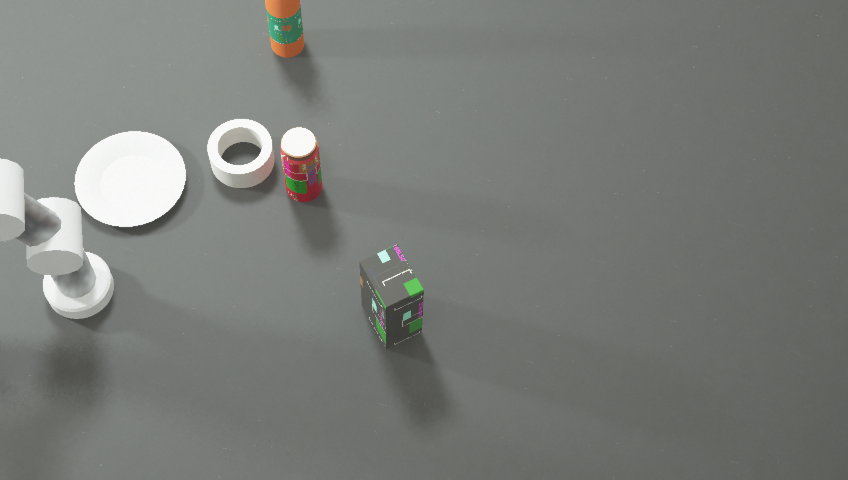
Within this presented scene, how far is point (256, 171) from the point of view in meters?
2.156

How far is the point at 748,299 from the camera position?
2111mm

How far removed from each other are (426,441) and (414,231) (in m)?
0.368

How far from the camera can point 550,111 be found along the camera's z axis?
7.455ft

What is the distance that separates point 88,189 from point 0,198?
0.397m

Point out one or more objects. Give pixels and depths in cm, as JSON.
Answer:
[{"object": "jar", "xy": [301, 164], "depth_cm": 206.1}]

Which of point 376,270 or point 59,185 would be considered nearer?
point 376,270

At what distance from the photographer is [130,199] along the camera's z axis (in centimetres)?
216.8

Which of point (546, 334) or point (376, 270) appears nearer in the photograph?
point (376, 270)

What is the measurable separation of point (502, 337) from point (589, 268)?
0.637 ft

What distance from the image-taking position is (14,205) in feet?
5.845

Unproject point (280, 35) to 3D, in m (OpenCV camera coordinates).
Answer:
(-0.252, -0.359, 2.256)

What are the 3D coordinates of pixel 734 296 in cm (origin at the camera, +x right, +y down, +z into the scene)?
(51.1, 9.3, 211.3)

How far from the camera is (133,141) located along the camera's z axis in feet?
7.253

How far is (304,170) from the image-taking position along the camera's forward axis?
207.9cm

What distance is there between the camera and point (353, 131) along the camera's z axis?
2244 millimetres

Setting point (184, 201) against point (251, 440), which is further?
point (184, 201)

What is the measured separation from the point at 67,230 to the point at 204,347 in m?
0.299
